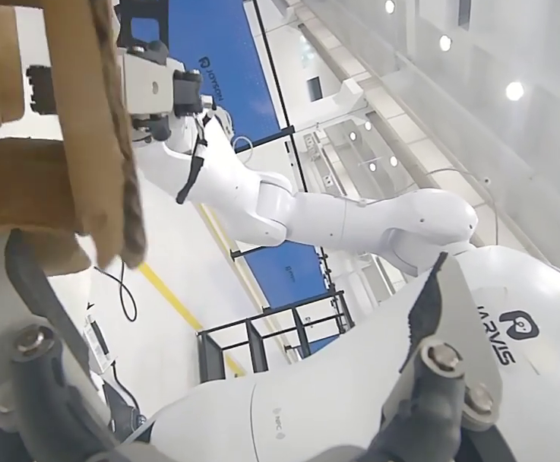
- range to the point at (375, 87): 6.4 m
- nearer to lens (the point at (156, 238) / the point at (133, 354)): The point at (133, 354)
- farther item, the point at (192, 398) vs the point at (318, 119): The point at (318, 119)
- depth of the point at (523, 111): 4.3 m
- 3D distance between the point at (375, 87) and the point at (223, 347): 5.3 m
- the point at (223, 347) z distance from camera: 2.7 m
